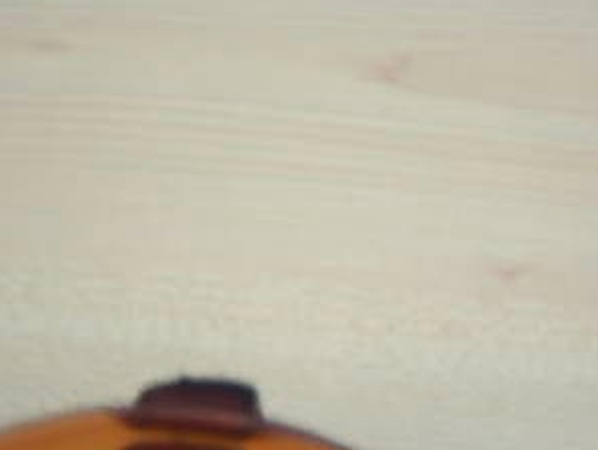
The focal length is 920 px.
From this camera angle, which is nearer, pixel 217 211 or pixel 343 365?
pixel 343 365

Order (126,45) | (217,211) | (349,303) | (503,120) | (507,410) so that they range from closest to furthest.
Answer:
(507,410) < (349,303) < (217,211) < (503,120) < (126,45)

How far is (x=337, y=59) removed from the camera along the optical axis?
0.255 meters

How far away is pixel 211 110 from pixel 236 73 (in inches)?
0.74

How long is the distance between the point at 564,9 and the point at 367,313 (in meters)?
0.145

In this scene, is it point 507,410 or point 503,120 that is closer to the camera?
point 507,410

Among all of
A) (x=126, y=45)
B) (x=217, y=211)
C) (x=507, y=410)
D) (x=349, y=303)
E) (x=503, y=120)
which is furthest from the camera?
(x=126, y=45)

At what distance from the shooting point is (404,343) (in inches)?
6.64

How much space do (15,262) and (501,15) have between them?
0.529 feet

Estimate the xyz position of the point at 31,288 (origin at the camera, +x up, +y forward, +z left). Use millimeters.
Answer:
(-13, 181, 53)

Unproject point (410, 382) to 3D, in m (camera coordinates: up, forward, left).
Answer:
(-0.028, 0.161, -0.020)

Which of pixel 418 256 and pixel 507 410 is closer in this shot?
pixel 507 410

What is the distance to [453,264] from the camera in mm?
187

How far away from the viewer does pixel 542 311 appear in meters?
0.176

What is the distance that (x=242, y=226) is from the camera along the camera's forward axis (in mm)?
197

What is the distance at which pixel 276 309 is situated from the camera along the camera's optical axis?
17.6 centimetres

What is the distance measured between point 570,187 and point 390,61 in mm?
68

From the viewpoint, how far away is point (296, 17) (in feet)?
0.901

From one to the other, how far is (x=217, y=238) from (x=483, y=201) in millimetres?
59

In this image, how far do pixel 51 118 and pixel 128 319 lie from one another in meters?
0.077

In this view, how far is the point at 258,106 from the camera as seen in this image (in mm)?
235

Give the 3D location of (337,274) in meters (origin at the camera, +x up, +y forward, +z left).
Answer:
(-0.010, 0.184, -0.008)

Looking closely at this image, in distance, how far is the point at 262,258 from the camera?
188mm
